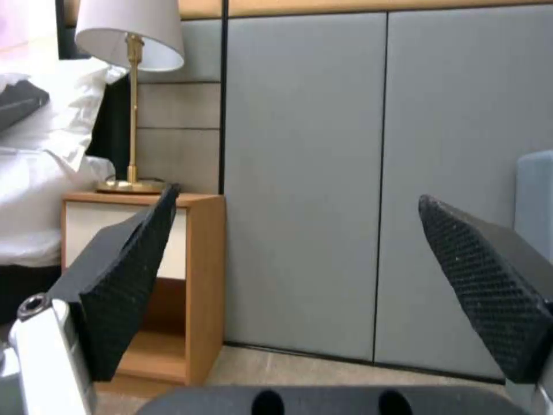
<question>How far does pixel x=521, y=219 lie from the point of view of this shot (cm)?</question>
<answer>79.6 cm</answer>
<question>Is pixel x=351, y=299 nearer to the point the photo was taken from than pixel x=143, y=18? Yes or no?</question>
<answer>no</answer>
<question>Please report the distance between the lens and pixel x=500, y=120. (Unit: cm)</question>
<answer>85.5 cm</answer>
<question>Say how far pixel x=122, y=178 is from pixel x=143, y=18. (Unit: cm)</question>
<answer>49.7 cm</answer>
<question>Quick check: how far is pixel x=351, y=299 from pixel x=500, y=120 (cm)?</question>
<answer>63.2 cm</answer>
<question>How far do you reckon pixel x=222, y=110 is from pixel x=521, y=219 (cm)?</question>
<answer>96.8 cm</answer>
<question>Tell me how far into the scene pixel x=222, y=110 sits, measured from the camera. (Unit: cm)</question>
<answer>100.6 cm</answer>
